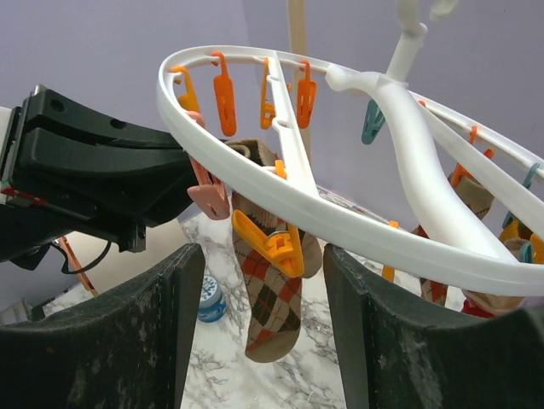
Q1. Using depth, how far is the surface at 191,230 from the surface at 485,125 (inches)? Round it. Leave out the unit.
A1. 27

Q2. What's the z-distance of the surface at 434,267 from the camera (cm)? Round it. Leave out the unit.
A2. 13

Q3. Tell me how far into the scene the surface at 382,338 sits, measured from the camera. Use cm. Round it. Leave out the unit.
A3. 7

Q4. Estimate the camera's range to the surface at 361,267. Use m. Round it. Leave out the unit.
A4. 0.11

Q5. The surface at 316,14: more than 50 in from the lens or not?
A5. no

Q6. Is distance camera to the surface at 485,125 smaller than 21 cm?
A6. no

